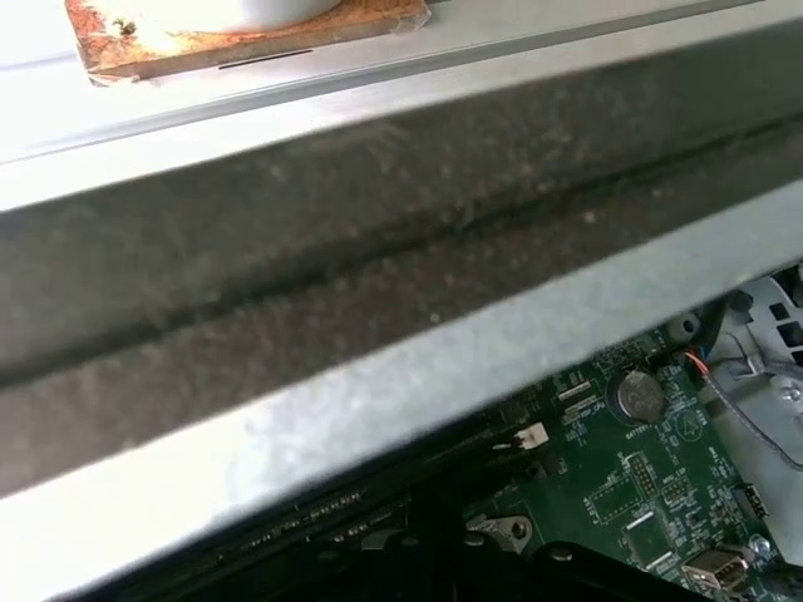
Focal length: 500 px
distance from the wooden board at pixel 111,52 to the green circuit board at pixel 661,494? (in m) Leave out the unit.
0.285
